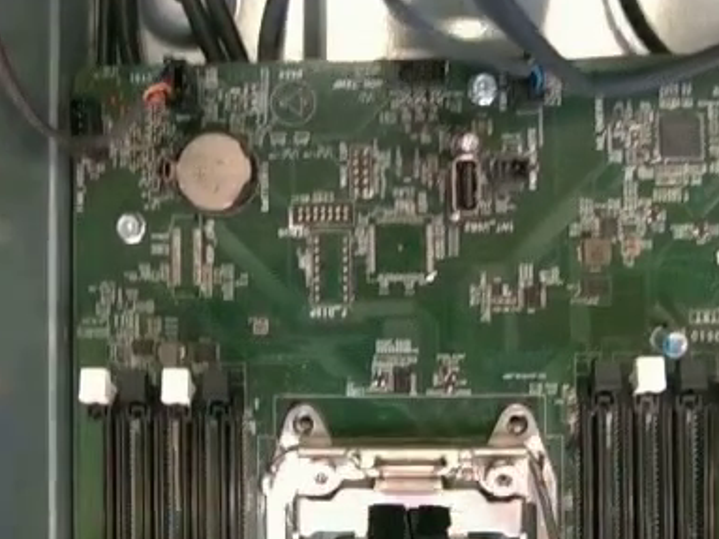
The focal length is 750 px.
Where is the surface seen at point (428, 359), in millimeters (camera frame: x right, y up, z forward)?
(18, -24, 196)

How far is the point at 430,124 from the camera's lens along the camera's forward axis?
19.6 centimetres

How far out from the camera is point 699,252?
0.19 metres

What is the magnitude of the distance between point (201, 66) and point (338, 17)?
4.2 cm

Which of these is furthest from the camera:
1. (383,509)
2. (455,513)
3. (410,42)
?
(410,42)

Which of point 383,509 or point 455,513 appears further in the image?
point 455,513

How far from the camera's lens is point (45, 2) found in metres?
0.19

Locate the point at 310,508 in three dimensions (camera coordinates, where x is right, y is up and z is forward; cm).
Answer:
(-1.2, -6.1, 19.1)

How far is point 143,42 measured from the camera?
0.22 m

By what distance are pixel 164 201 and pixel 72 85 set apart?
40mm

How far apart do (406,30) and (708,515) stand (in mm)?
151

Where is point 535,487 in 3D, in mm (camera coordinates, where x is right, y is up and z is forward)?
(45, -56, 192)

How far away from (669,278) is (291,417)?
10.5 centimetres

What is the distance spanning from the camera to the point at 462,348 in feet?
0.64

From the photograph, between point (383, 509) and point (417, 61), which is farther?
point (417, 61)

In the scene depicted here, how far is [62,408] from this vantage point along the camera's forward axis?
197 millimetres

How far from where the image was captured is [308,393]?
0.20 meters

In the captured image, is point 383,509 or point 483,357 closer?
point 383,509

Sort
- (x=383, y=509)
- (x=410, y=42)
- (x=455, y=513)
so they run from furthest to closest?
1. (x=410, y=42)
2. (x=455, y=513)
3. (x=383, y=509)

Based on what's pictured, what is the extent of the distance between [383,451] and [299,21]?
122 mm

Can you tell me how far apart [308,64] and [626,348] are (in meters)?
0.11

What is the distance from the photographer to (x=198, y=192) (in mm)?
193

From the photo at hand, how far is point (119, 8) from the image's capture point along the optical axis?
0.703 feet
